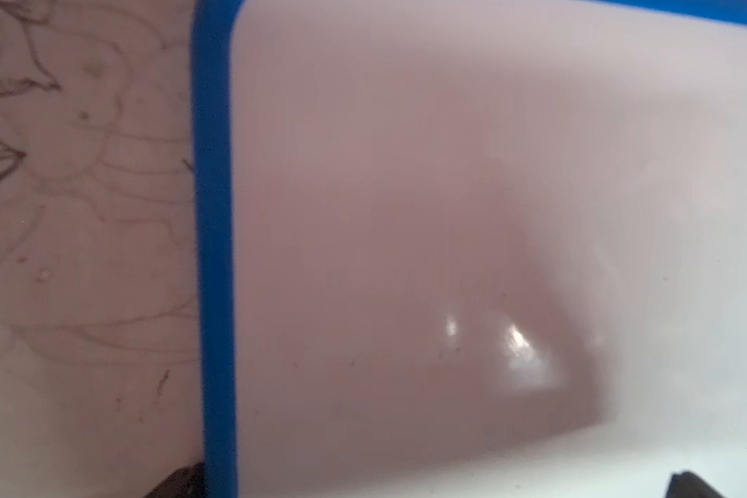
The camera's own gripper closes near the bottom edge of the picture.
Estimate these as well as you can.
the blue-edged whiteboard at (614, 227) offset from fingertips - 3.8 cm to the right, then 4.3 cm up, then 2.8 cm forward.
